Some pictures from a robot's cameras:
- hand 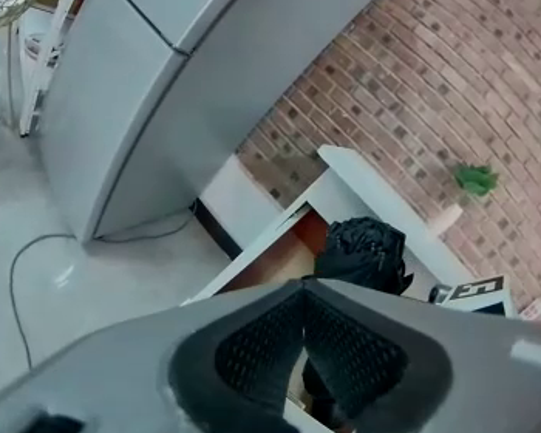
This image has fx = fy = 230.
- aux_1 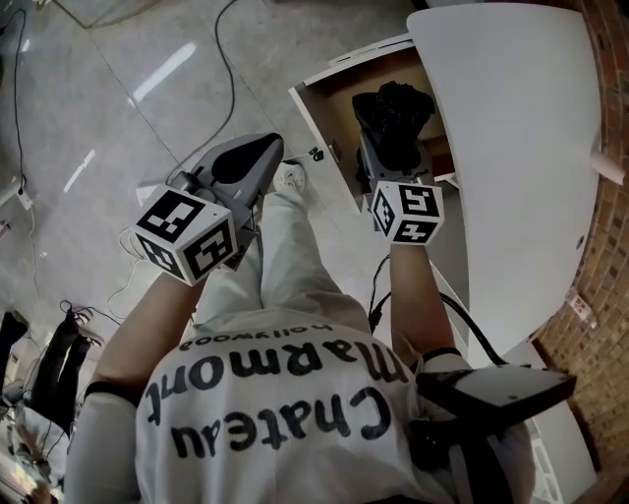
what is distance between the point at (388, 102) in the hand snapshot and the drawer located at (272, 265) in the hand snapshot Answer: 70.8 cm.
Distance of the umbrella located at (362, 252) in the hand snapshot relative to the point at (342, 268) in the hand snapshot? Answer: 2.5 cm.
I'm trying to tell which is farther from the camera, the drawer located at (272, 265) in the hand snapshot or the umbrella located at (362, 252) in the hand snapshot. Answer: The drawer.
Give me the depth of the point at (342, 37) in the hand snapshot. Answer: 70.5 cm.
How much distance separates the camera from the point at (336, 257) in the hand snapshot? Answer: 23.8 cm.
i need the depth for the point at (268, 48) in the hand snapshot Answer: 50.6 cm.
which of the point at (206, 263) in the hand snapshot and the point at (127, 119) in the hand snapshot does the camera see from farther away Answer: The point at (206, 263) in the hand snapshot.
